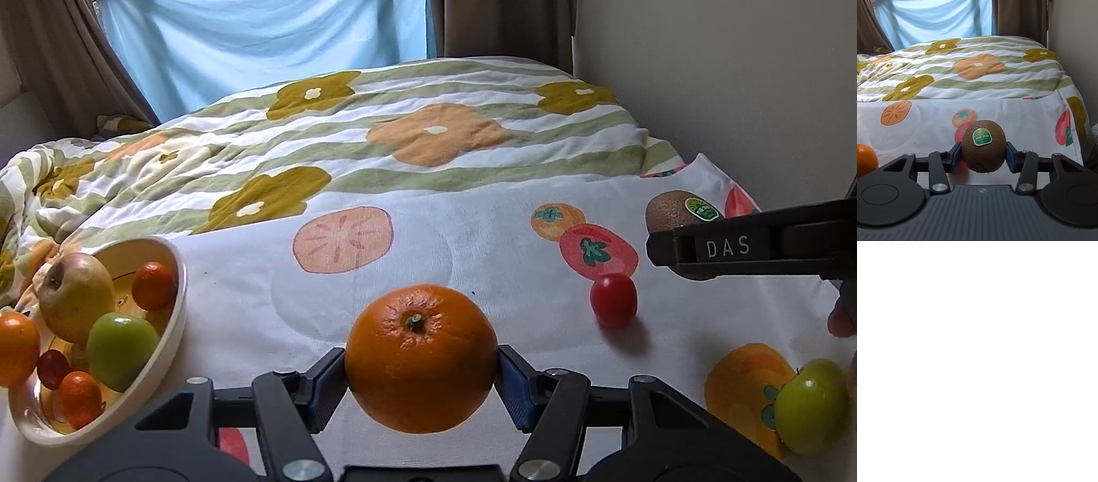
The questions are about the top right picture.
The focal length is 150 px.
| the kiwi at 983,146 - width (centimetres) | 3.9 |
